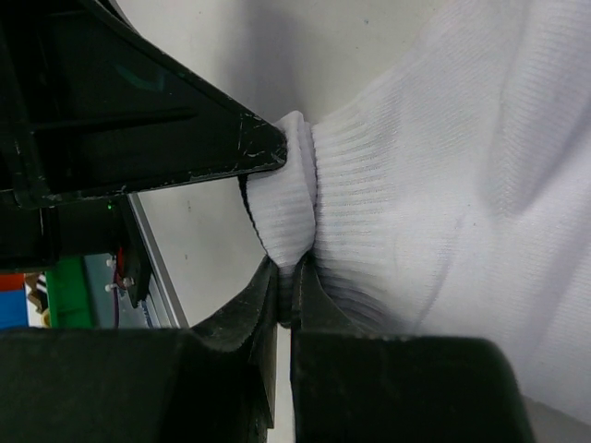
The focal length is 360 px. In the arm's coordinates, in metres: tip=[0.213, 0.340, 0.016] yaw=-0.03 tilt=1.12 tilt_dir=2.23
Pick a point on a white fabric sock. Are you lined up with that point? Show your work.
White fabric sock: pixel (448, 216)
Going straight down, the gripper lands at: (309, 261)
Gap right in the image ≈ 0.062 m
Gap up in the image ≈ 0.024 m
Image right, in the arm's axes = (cos(yaw), sin(yaw)) = (cos(-0.03), sin(-0.03)) = (1.000, -0.030)
Image up, in the arm's axes = (-sin(yaw), cos(yaw)) = (0.030, 1.000)
Move = gap right × image right + gap up × image up = 0.062 × (1.000, -0.030) + 0.024 × (0.030, 1.000) = (0.063, 0.022) m
Goal = tip + move = (0.213, 0.340) + (0.063, 0.022) = (0.276, 0.362) m
Length of the move = √(0.063² + 0.022²) = 0.067 m
Lined up (within 0.02 m)? 0.067 ≥ 0.02, so no
